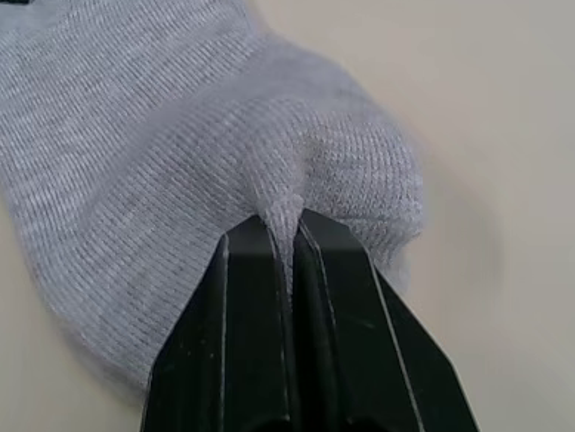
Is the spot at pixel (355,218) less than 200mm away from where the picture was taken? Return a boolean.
True
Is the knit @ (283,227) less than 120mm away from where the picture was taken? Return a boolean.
True
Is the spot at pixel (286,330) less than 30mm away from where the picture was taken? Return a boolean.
False
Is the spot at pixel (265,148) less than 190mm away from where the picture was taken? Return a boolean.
True
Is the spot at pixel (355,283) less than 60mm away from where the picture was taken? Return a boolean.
False
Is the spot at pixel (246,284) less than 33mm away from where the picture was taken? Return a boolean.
False
